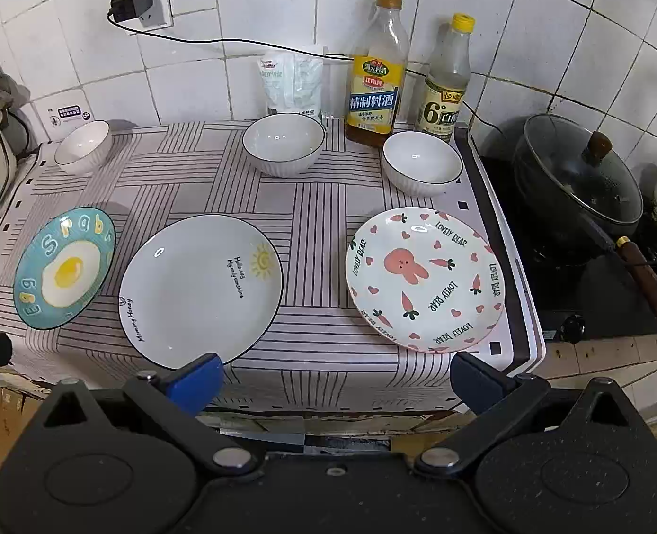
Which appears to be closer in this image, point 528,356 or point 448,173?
point 528,356

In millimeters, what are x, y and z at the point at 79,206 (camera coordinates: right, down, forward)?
(-416, -103, 476)

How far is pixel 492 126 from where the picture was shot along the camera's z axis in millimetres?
595

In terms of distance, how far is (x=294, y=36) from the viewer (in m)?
0.47

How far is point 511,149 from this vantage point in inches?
25.10

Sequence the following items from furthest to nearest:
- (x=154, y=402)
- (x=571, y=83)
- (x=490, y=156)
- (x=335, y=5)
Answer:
(x=490, y=156)
(x=571, y=83)
(x=335, y=5)
(x=154, y=402)

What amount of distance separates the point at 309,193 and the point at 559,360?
0.52 m

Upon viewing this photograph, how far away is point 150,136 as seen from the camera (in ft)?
1.85

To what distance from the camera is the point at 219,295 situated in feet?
1.30

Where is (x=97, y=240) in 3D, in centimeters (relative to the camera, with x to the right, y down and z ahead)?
(-33.6, -4.0, 43.2)

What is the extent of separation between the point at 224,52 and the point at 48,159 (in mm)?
436

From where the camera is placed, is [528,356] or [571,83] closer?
[528,356]

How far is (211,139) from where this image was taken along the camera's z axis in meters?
0.56

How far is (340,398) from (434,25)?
0.57 m

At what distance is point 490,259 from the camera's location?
0.41 metres

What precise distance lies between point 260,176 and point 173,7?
32.2 centimetres

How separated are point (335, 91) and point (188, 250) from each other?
0.36 metres

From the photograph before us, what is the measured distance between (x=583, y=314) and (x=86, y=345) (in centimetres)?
76.4

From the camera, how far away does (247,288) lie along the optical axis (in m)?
0.40

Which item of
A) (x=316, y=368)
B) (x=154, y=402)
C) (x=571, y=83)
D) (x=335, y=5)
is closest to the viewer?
(x=154, y=402)

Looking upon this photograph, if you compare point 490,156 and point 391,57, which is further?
point 490,156

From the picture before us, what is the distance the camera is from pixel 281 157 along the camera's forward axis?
52.0 cm

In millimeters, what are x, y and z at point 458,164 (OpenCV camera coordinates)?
(187, -149, 470)
